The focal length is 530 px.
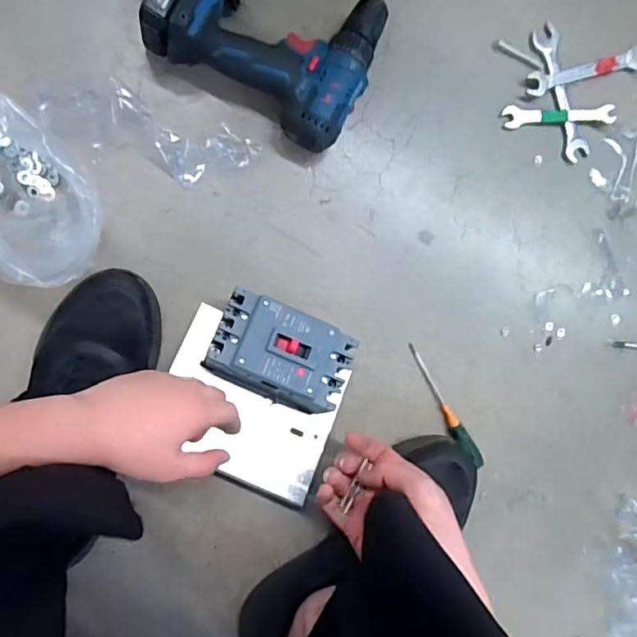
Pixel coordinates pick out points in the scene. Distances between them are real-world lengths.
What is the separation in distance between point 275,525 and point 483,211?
0.40 m

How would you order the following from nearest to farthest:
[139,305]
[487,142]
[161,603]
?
[139,305], [161,603], [487,142]

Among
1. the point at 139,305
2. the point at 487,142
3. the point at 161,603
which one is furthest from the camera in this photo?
the point at 487,142

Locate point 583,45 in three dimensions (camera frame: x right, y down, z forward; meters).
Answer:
(0.278, -0.292, 0.620)

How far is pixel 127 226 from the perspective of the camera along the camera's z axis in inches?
20.87

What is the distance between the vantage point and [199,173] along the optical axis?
54.1 cm

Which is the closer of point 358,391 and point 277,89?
point 277,89

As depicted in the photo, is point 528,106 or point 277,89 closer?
point 277,89

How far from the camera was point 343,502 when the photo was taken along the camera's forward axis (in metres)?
0.48

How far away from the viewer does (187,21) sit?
18.59 inches

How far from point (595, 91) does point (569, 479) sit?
42.0 centimetres

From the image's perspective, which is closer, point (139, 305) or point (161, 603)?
point (139, 305)

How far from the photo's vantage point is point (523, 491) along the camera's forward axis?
2.002 feet

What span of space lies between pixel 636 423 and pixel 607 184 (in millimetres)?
265

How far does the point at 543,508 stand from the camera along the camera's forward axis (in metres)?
0.61

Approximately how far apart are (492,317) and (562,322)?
0.254 ft

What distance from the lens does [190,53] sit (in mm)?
497

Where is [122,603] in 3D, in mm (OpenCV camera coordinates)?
(-206, 297, 526)

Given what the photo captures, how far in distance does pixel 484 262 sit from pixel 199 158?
324 millimetres

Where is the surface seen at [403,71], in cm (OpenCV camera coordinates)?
(8.5, -26.0, 58.4)

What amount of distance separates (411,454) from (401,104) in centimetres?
36.8

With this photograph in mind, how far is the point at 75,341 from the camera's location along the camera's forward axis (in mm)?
466

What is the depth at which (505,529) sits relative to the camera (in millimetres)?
601
